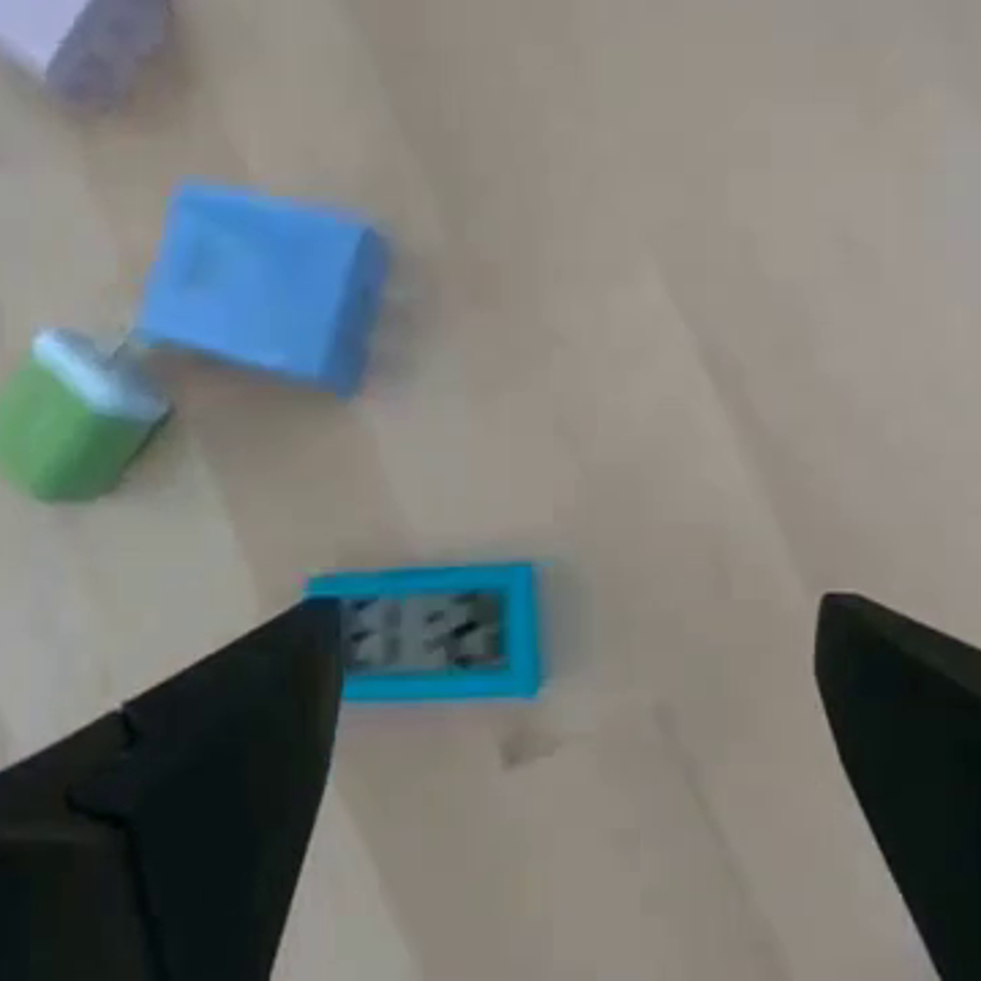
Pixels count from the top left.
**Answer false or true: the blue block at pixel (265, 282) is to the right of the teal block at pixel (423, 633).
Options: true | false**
false

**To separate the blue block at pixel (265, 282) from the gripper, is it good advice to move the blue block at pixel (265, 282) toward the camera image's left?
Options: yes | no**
yes

